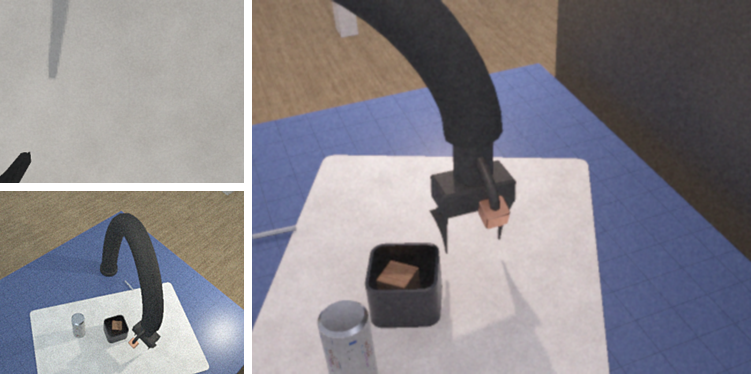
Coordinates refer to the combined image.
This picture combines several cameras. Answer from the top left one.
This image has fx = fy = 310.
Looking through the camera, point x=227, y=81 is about 12cm away.
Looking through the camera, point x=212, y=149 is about 13cm away.
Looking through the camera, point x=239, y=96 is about 12cm away.
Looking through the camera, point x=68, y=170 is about 14cm away.
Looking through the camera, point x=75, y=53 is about 12cm away.
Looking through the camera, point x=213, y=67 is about 12cm away.
